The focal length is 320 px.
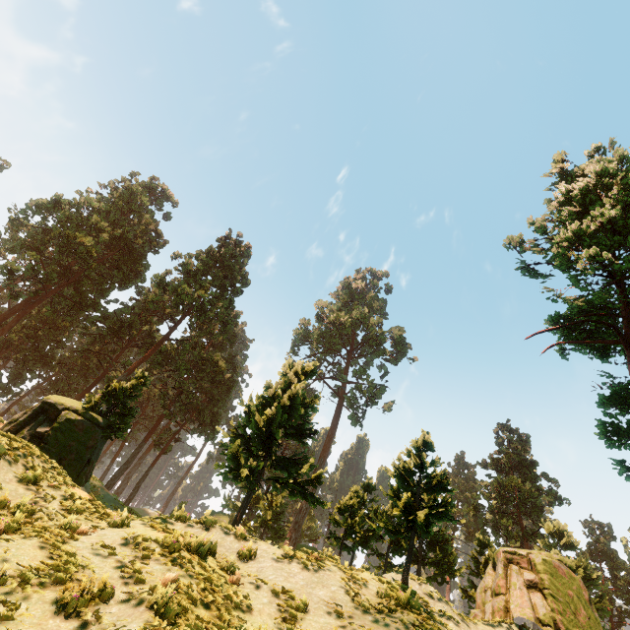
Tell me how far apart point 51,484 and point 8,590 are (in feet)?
20.4

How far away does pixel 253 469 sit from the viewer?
47.1ft

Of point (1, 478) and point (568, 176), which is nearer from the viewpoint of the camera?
point (1, 478)

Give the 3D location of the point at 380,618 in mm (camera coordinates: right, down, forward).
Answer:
(1684, 7810, 8102)

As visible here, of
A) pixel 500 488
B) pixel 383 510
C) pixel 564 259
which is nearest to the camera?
pixel 564 259

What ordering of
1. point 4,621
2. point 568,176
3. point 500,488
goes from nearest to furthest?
1. point 4,621
2. point 568,176
3. point 500,488

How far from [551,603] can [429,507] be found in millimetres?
9150

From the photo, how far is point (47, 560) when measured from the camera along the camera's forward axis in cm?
639

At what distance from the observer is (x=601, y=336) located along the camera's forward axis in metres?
13.5

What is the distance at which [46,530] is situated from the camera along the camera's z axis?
26.2 feet

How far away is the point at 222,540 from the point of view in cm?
1067

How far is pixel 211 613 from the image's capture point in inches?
263

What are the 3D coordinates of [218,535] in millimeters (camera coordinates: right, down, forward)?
(-3338, 7574, 10844)

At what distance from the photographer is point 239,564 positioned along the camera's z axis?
9719 mm

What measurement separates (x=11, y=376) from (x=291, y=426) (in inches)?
1713

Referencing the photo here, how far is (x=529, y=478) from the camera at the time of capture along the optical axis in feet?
136

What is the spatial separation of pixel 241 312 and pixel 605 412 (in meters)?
46.9

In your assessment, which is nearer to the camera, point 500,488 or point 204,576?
point 204,576

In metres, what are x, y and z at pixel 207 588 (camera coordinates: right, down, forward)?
(-2.54, 6.44, 7.43)

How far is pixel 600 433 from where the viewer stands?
12297 mm

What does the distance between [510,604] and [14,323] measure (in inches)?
1742

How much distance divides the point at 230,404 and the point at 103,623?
6950 centimetres

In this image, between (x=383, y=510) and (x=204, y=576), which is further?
(x=383, y=510)
